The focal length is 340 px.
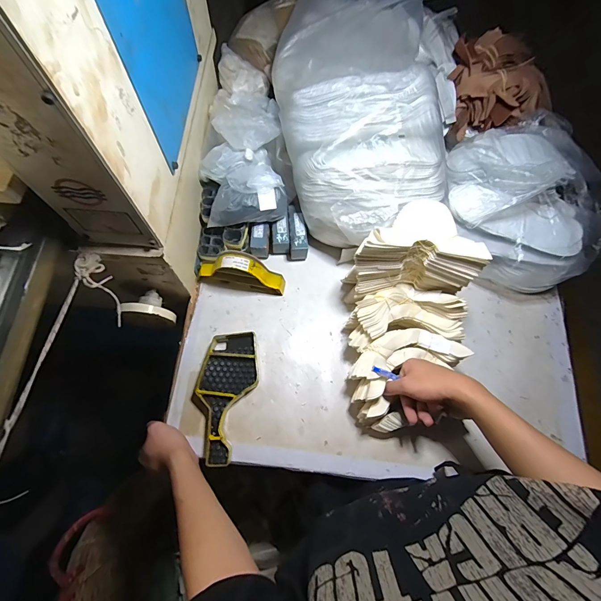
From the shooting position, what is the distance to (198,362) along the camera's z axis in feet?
1.994

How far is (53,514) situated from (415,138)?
4.591ft

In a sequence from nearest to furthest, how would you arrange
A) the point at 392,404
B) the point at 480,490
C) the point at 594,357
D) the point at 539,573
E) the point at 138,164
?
the point at 539,573 → the point at 480,490 → the point at 138,164 → the point at 392,404 → the point at 594,357

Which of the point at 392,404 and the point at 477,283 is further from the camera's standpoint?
the point at 477,283

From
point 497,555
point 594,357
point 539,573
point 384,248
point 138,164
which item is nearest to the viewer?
point 539,573

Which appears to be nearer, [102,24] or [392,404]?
[102,24]

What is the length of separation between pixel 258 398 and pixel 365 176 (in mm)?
418

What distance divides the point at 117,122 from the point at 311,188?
1.047 feet

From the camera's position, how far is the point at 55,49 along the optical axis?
0.799ft

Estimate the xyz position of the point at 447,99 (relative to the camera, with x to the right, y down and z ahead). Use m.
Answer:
(0.291, -0.397, 0.666)

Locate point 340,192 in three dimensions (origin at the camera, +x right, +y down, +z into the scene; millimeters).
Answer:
(67, -182, 567)

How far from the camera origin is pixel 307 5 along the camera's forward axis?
0.687 meters

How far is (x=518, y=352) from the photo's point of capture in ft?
2.098

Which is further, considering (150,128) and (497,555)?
(150,128)

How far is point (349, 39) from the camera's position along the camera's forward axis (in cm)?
57.5

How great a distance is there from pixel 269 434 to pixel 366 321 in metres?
0.252

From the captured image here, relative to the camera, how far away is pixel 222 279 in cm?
62.8

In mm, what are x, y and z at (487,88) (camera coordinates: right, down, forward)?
(362, -411, 652)

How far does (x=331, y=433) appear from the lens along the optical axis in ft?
1.880

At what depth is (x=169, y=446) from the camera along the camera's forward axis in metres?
0.528

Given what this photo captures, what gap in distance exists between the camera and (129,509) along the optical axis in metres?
1.062

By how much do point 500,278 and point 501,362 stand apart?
0.162 metres

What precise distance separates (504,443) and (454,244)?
0.898ft
